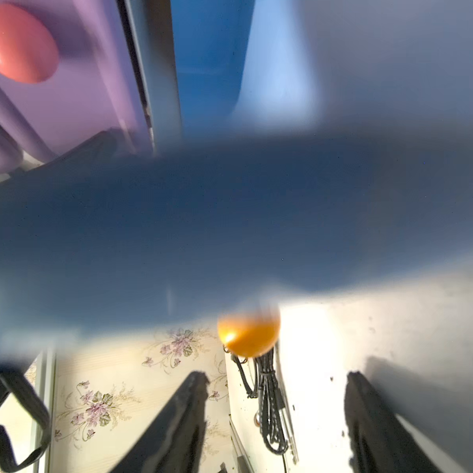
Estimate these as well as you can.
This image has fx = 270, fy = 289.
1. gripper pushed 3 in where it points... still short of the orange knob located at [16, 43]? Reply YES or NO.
NO
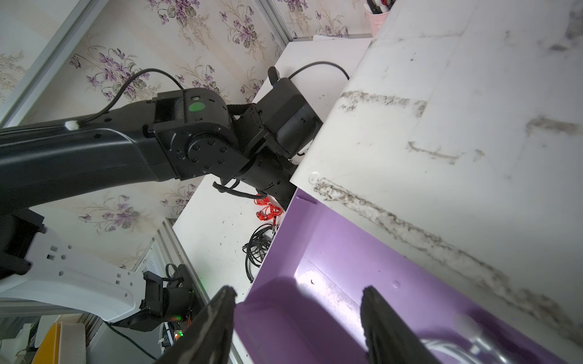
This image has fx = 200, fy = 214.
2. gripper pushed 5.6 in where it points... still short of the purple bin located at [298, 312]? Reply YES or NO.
NO
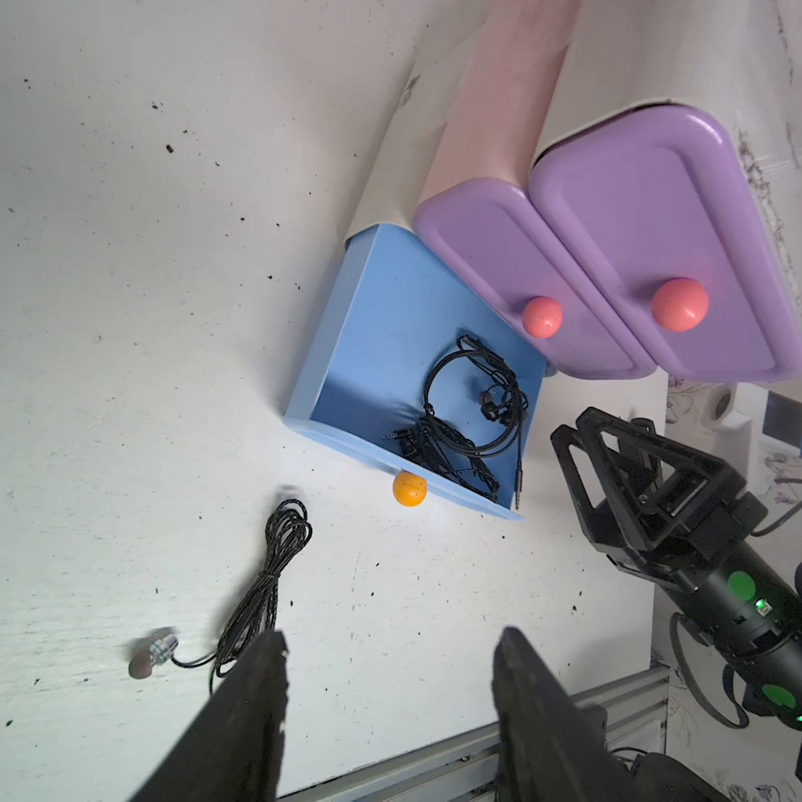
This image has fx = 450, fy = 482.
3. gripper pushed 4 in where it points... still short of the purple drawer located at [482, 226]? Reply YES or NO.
YES
